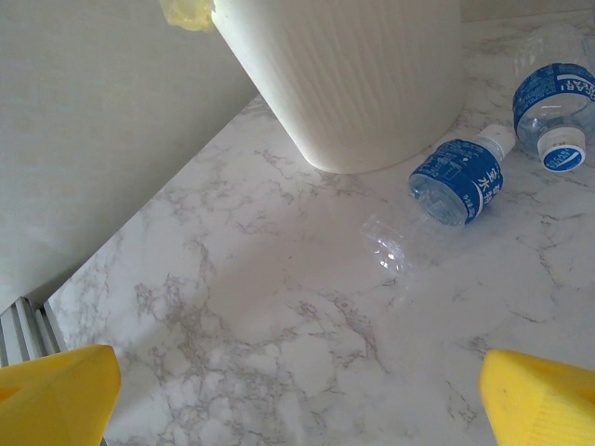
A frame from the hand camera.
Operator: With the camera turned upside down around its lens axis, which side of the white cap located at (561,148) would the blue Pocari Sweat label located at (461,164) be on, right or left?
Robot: right
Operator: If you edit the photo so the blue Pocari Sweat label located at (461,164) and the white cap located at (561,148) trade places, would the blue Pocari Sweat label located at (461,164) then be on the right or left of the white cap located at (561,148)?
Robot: right
